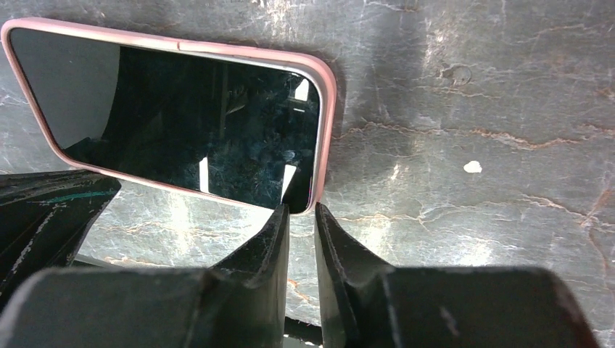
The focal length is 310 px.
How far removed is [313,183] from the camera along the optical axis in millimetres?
143

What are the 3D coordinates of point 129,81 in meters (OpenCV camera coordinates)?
(-0.078, -0.041, 0.137)

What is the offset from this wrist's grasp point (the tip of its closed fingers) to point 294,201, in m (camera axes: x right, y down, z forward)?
(-0.004, -0.005, 0.002)

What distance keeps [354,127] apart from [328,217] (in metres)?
0.04

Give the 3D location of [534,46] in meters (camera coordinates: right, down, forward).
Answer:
(0.079, -0.044, 0.107)

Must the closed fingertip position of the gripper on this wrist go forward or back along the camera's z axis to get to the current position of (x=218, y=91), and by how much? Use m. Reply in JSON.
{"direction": "back", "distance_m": 0.020}

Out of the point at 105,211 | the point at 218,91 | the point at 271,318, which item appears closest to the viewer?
the point at 271,318

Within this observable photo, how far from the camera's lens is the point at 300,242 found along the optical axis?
18.3 cm

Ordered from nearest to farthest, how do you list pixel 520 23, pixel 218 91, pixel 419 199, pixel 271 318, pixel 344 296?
pixel 344 296, pixel 271 318, pixel 520 23, pixel 218 91, pixel 419 199

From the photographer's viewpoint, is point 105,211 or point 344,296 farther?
point 105,211

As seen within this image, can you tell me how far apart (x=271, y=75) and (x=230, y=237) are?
112mm

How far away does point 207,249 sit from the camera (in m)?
0.21

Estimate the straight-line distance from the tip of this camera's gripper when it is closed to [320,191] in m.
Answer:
0.01

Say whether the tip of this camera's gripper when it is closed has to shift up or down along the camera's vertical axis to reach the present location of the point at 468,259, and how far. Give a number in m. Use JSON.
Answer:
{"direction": "down", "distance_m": 0.027}

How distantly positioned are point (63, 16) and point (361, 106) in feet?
0.46

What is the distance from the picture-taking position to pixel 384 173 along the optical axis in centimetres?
14.6

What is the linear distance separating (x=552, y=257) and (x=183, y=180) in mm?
188

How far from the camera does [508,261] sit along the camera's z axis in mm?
157

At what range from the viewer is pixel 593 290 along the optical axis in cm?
15.6

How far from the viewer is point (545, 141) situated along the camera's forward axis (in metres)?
0.12

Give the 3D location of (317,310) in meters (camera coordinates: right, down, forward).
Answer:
(0.008, 0.094, 0.215)

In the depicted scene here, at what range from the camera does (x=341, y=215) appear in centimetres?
16.5

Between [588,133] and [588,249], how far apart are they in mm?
62

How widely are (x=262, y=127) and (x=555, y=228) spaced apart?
141 millimetres

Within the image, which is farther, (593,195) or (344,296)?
(593,195)

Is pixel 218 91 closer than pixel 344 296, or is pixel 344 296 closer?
pixel 344 296

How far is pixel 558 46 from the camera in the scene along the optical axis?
0.10m
